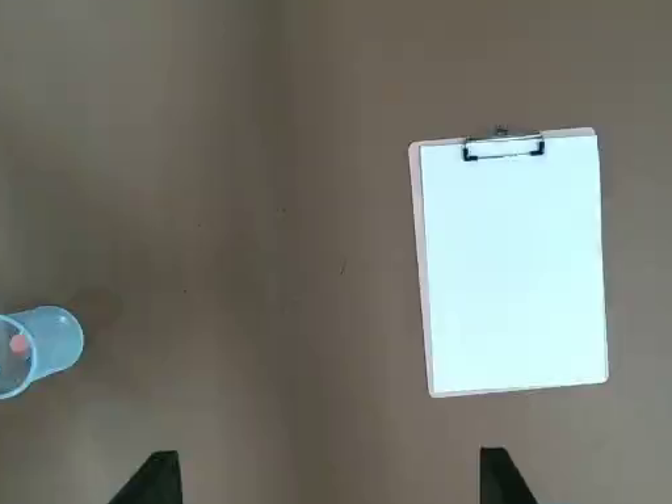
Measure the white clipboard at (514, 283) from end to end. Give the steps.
Physical size ≈ 31.1 cm
Endpoints: (502, 135), (523, 390)
Apparent size = √((523 - 502)² + (390 - 135)²) = 256 px
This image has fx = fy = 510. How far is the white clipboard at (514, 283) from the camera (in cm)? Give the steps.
Depth = focal length × physical size / apparent size = 510 × 31.1 / 256 = 62.0 cm
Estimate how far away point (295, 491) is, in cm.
63.2
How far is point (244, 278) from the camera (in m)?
0.616
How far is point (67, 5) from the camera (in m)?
0.595
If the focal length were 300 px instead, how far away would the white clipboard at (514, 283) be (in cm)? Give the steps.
Depth = focal length × physical size / apparent size = 300 × 31.1 / 256 = 36.4 cm
